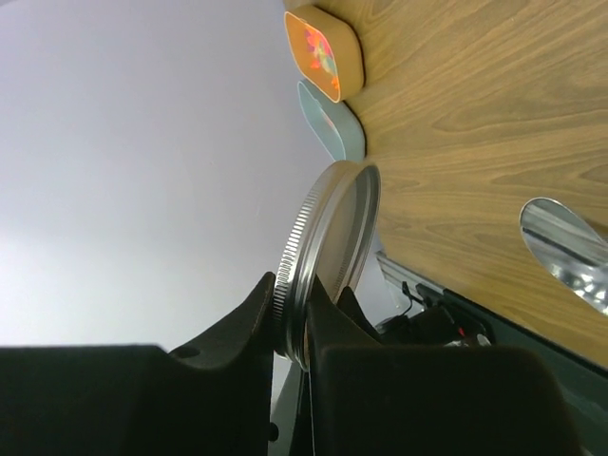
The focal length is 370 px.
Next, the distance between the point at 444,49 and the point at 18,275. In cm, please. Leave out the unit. 82.6
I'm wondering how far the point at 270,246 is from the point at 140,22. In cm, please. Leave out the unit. 50.8
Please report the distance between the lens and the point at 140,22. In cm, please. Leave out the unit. 70.8
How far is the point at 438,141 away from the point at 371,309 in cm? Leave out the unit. 55.2
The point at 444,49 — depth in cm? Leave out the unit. 34.2
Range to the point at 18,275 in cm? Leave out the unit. 71.9
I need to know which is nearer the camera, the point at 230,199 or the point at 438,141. point at 438,141
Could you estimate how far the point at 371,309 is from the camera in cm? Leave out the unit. 89.0
